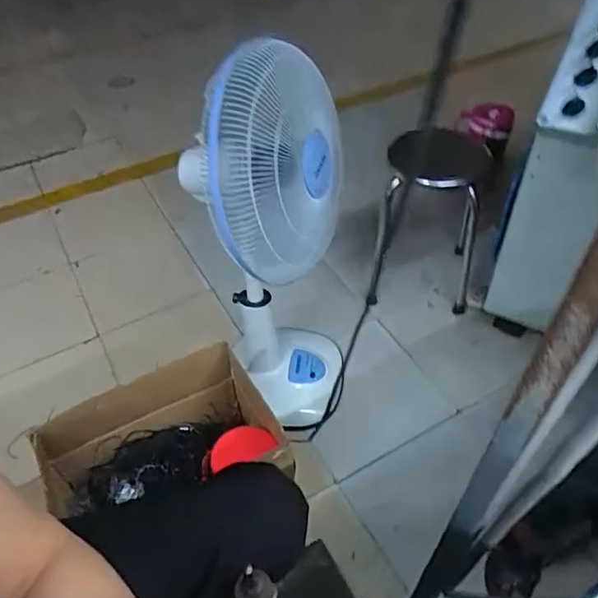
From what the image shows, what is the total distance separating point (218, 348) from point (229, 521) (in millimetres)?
613

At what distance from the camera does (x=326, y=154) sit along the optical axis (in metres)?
0.948

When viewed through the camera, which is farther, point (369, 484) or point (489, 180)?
point (489, 180)

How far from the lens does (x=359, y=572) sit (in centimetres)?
116.1

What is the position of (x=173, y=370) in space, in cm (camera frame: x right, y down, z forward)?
(-29.3, 16.8, 122.0)

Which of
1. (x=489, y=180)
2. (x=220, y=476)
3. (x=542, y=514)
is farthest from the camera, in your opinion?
(x=489, y=180)

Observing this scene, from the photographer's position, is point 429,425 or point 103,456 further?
point 429,425

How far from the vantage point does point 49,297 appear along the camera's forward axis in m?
1.848

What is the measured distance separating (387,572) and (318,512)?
8.02 inches

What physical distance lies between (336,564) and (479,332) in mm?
827

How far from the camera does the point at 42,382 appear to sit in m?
1.648

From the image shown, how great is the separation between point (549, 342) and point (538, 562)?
1.050 m

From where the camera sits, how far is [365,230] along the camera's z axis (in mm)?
1786

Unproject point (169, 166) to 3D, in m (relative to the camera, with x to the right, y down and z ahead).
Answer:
(-0.539, -0.552, 2.188)

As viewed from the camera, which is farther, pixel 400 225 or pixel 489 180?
pixel 400 225

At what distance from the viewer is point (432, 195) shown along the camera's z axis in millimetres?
1778

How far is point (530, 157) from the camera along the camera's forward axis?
125.3 cm

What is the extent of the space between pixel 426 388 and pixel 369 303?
1.108 feet

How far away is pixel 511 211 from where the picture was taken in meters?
1.413

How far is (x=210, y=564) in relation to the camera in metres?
0.598

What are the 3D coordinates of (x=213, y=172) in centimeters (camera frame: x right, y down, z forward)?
(-16.3, -24.1, 99.8)

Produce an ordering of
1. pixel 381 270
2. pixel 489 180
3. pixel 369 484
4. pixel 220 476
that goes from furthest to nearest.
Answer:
pixel 381 270, pixel 489 180, pixel 369 484, pixel 220 476

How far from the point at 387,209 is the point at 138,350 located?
93.9 cm
